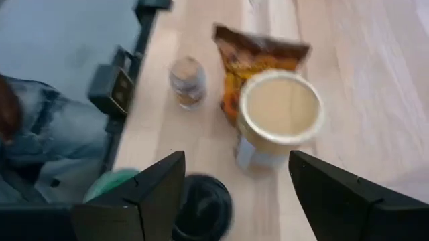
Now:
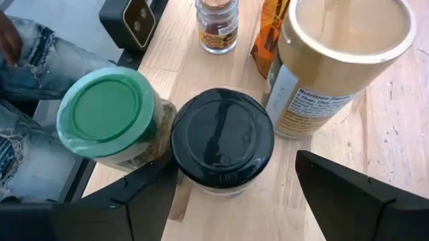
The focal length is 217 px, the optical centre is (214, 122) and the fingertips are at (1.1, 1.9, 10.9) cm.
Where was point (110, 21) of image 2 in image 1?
[97, 98]
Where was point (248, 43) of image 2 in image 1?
[216, 97]
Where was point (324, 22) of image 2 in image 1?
[267, 112]
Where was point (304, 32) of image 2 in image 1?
[254, 124]
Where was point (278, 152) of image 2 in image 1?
[251, 188]
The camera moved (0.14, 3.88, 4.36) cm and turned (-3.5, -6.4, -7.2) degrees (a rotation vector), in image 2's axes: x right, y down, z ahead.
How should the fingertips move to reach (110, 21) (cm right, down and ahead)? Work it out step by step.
Same point in image 1: (97, 98)
Lens distortion: small
Corrected for the turn = (97, 98) rotated by (3.5, 6.4, 7.2) degrees = (130, 74)
Disparity in y = 74 - 21 = 53 px
Pixels from centre = 74 - 122 = -48 px
Depth = (focal length × move down - pixels from centre × move ahead) / disparity = (217 × 3.88 - (-48) × 4.36) / 53 = (841.96 - (-209.28)) / 53 = 1051.24 / 53 = 19.8 cm
Right of the camera = (x - centre x) × depth / focal length = (110 - 214) × 19.8 / 217 = -9.5 cm
Down from the camera = (y - centre y) × depth / focal length = (21 - 122) × 19.8 / 217 = -9.2 cm
From the fingertips = (right, down, depth) - fingertips = (-9.5, -9.2, 19.8) - (1.1, 1.9, 10.9) = (-10.6, -11.1, 8.9) cm
Is that point where the fingertips would close? no
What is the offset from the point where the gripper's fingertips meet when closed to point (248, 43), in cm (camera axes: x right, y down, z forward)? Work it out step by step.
Same point in image 1: (216, 97)
Lens distortion: small
Corrected for the turn = (216, 97) rotated by (3.5, 6.4, 7.2) degrees = (244, 85)
Disparity in y = 85 - 43 = 42 px
Pixels from centre = 85 - 122 = -37 px
Depth = (focal length × move down - pixels from centre × move ahead) / disparity = (217 × 3.88 - (-37) × 4.36) / 42 = (841.96 - (-161.32)) / 42 = 1003.28 / 42 = 23.9 cm
Right of the camera = (x - centre x) × depth / focal length = (248 - 214) × 23.9 / 217 = 3.7 cm
Down from the camera = (y - centre y) × depth / focal length = (43 - 122) × 23.9 / 217 = -8.7 cm
From the fingertips = (right, down, depth) - fingertips = (3.7, -8.7, 23.9) - (1.1, 1.9, 10.9) = (2.6, -10.6, 13.0) cm
Is that point where the fingertips would close? no
